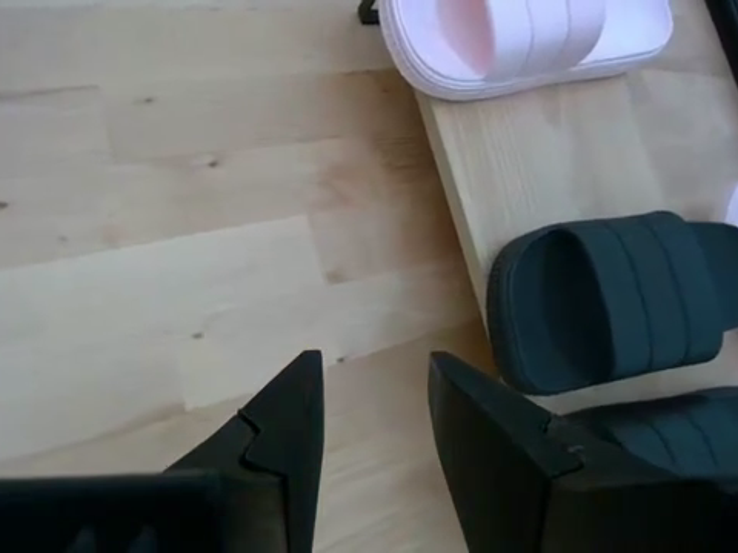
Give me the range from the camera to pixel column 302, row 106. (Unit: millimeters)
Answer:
321 mm
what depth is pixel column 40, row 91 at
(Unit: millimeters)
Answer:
250 mm
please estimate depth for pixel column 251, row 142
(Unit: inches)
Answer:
12 in
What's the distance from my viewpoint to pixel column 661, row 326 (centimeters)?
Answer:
27 cm
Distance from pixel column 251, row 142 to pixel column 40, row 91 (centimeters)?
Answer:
11 cm
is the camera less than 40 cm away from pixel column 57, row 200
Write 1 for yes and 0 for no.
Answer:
1
